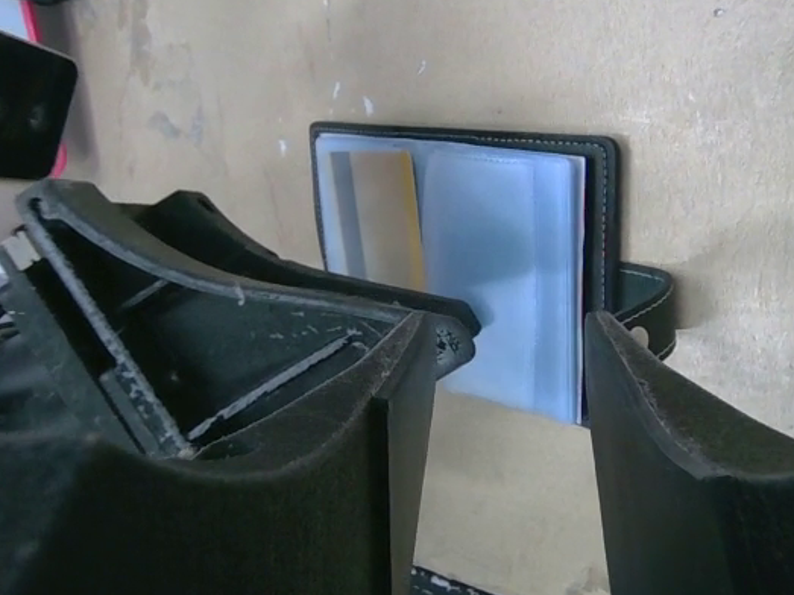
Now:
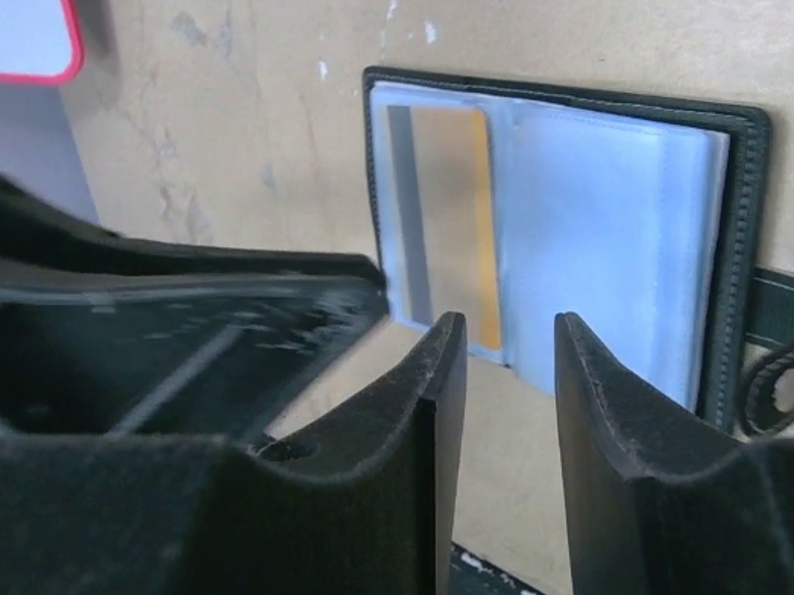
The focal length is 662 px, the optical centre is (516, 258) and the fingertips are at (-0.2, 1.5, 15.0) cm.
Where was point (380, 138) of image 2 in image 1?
[325, 181]
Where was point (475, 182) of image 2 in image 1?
[406, 212]
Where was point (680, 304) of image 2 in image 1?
[562, 296]
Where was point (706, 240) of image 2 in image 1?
[577, 243]
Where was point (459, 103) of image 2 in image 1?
[390, 147]
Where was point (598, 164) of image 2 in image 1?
[497, 190]
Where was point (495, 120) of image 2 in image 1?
[419, 159]
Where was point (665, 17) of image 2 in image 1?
[540, 74]
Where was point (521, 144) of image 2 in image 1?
[440, 179]
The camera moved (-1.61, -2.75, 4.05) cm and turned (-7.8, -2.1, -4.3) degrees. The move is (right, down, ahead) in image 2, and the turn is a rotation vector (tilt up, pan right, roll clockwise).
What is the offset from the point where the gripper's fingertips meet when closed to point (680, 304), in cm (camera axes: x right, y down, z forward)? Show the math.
In image 1: (562, 296)
Lens distortion: small
Without the rotation = (562, 296) rotated by (7.8, 2.1, 4.3) degrees = (587, 210)
Shift in y = 210 − 304 = -94 px
Pixels from centre = 210 − 258 = -48 px
Depth = (focal length × move down − pixels from centre × move ahead) ÷ shift = (662 × (-2.75) − (-48) × 4.05) ÷ (-94) = (-1820.5 − (-194.4)) ÷ (-94) = -1626.1 ÷ (-94) = 17.3 cm
Right of the camera = (x − centre x) × depth ÷ focal length = (680 − 516) × 17.3 ÷ 662 = 4.3 cm
Down from the camera = (y − centre y) × depth ÷ focal length = (304 − 258) × 17.3 ÷ 662 = 1.2 cm
From the fingertips = (right, down, depth) − fingertips = (4.3, 1.2, 17.3) − (-0.2, 1.5, 15.0) = (4.5, -0.3, 2.3) cm
If I closed now, would that point be between the fingertips? no
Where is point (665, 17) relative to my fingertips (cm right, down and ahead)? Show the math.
In image 1: (540, 74)
Lens distortion: small
Without the rotation = (540, 74) rotated by (7.8, 2.1, 4.3) degrees = (584, -25)
Shift in x = 584 − 665 = -81 px
Pixels from centre = 584 − 516 = 68 px
Depth = (focal length × move right − pixels from centre × move ahead) ÷ shift = (662 × (-1.61) − 68 × 4.05) ÷ (-81) = (-1065.82 − 275.4) ÷ (-81) = -1341.22 ÷ (-81) = 16.6 cm
Right of the camera = (x − centre x) × depth ÷ focal length = (665 − 516) × 16.6 ÷ 662 = 3.7 cm
Down from the camera = (y − centre y) × depth ÷ focal length = (17 − 258) × 16.6 ÷ 662 = -6.0 cm
From the fingertips = (right, down, depth) − fingertips = (3.7, -6.0, 16.6) − (-0.2, 1.5, 15.0) = (3.9, -7.5, 1.6) cm
If I closed now, would that point be between the fingertips? no
